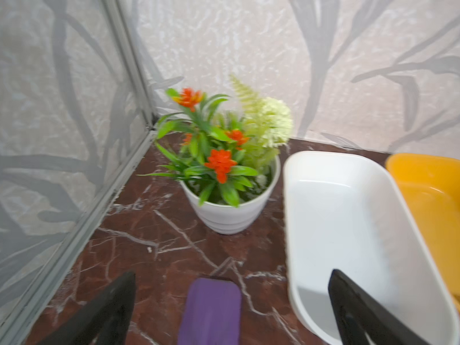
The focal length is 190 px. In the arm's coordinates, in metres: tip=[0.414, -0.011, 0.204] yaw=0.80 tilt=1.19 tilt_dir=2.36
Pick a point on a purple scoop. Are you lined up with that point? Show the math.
Purple scoop: at (210, 310)
Where the gripper would land if it went straight down: (226, 325)
Gap right in the picture ≈ -0.018 m
Gap up in the picture ≈ 0.013 m
Picture right, in the arm's axes = (cos(yaw), sin(yaw)) = (cos(0.80), sin(0.80)) = (0.697, 0.717)
Picture up, in the arm's axes = (-sin(yaw), cos(yaw)) = (-0.717, 0.697)
Move = gap right × picture right + gap up × picture up = -0.018 × (0.697, 0.717) + 0.013 × (-0.717, 0.697) = (-0.022, -0.004) m
New position = tip + move = (0.414, -0.011) + (-0.022, -0.004) = (0.392, -0.015) m
Distance to move = √((-0.022)² + (-0.004)²) = 0.022 m
Lined up (within 0.02 m)? 0.022 ≥ 0.02, so no
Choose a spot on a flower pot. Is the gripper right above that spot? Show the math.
Flower pot: at (230, 215)
Where the gripper would land if it went straight down: (226, 325)
Gap right in the picture ≈ 0.004 m
Gap up in the picture ≈ 0.089 m
Picture right, in the arm's axes = (cos(yaw), sin(yaw)) = (cos(0.80), sin(0.80)) = (0.697, 0.717)
Picture up, in the arm's axes = (-sin(yaw), cos(yaw)) = (-0.717, 0.697)
Move = gap right × picture right + gap up × picture up = 0.004 × (0.697, 0.717) + 0.089 × (-0.717, 0.697) = (-0.061, 0.065) m
New position = tip + move = (0.414, -0.011) + (-0.061, 0.065) = (0.353, 0.054) m
Distance to move = √((-0.061)² + 0.065²) = 0.089 m
Lined up (within 0.02 m)? 0.089 ≥ 0.02, so no
